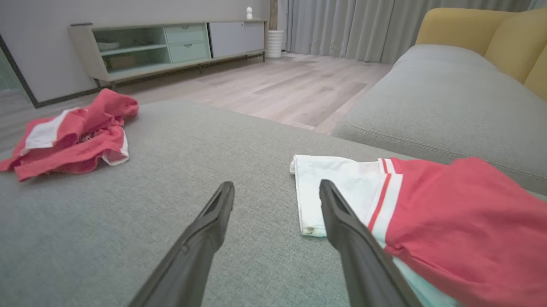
How far is the point at (175, 13) from me, looking through this camera in cm? Format: JSON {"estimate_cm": 202.1}
Which of these two is further from the camera: the point at (474, 33), the point at (328, 18)? Format: JSON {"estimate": "point at (328, 18)"}
Which sits further from the lens, the point at (404, 219) or the point at (425, 259)? Format: JSON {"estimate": "point at (404, 219)"}
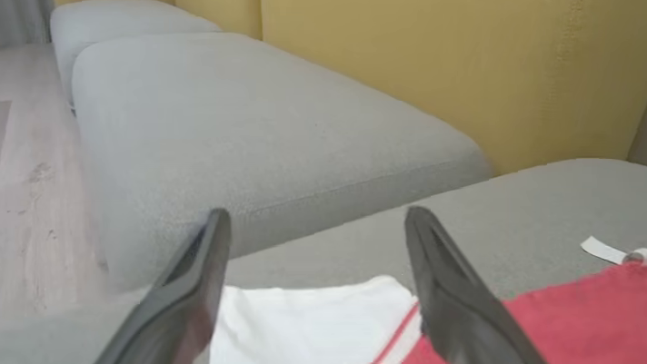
How far is the point at (333, 183) from me, looking through this camera in cm? Format: JSON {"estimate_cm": 56.8}
Which of these two is further from the camera: the point at (35, 157), the point at (158, 231)? Format: JSON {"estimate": "point at (35, 157)"}
Which sits further from the lens, the point at (278, 13) or the point at (168, 150)? Format: JSON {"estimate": "point at (278, 13)"}
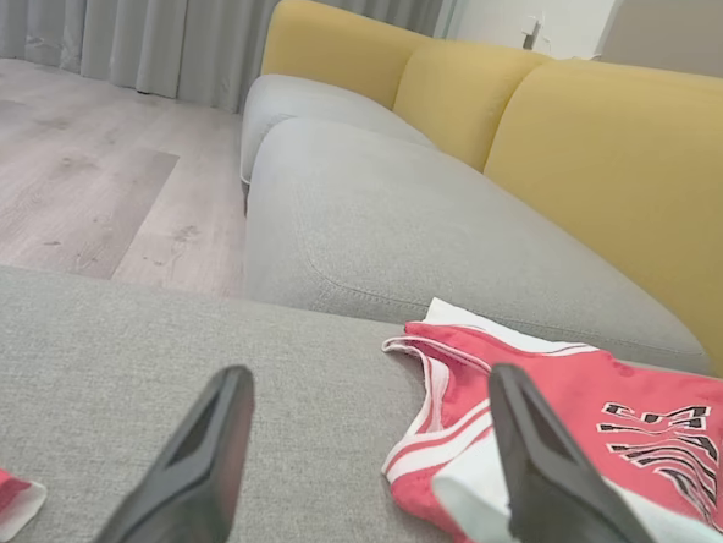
How far is the point at (208, 217) from me, looking through this camera in cm? Format: JSON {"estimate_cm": 170.7}
Which of these two is further from the camera: the point at (589, 175), the point at (469, 232)? Format: JSON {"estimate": "point at (589, 175)"}
Which sits further from the lens, the point at (494, 86) or the point at (59, 56)? Format: JSON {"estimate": "point at (59, 56)"}
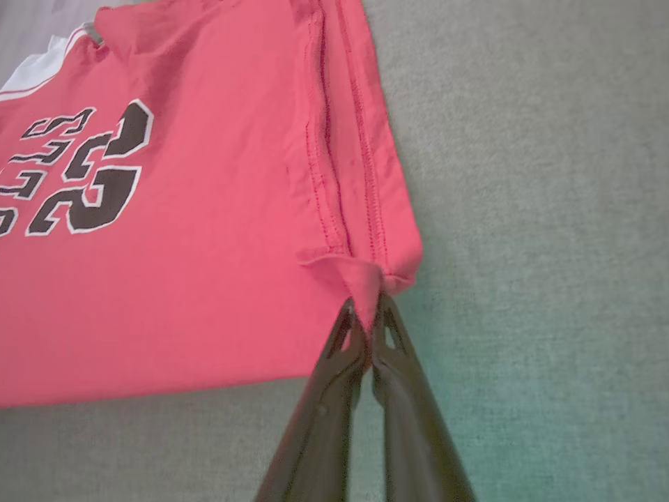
How far is the point at (316, 198) from me, looking through this camera in cm? Format: JSON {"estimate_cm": 16.2}
Which of these two is further from the camera: the point at (652, 434), the point at (159, 263)? Format: JSON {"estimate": "point at (159, 263)"}
Which sits further from the lens, the point at (125, 185) or the point at (638, 240)? Format: JSON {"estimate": "point at (125, 185)"}
